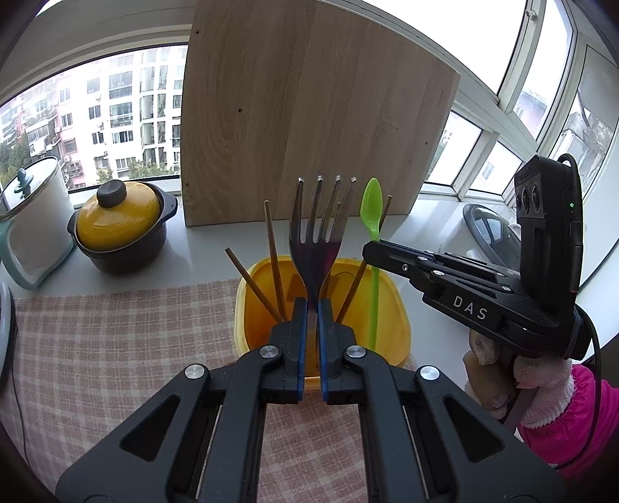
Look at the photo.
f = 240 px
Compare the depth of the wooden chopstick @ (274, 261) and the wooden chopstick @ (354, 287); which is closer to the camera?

the wooden chopstick @ (274, 261)

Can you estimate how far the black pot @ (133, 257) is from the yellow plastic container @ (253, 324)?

8.3 in

